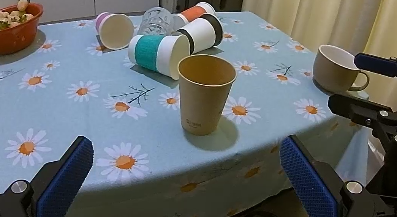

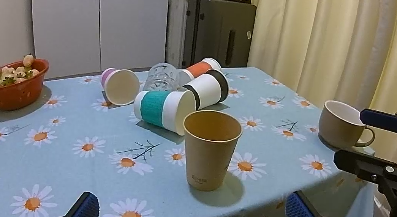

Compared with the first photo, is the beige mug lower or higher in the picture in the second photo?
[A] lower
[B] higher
A

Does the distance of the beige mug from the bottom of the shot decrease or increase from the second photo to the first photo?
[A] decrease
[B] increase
B

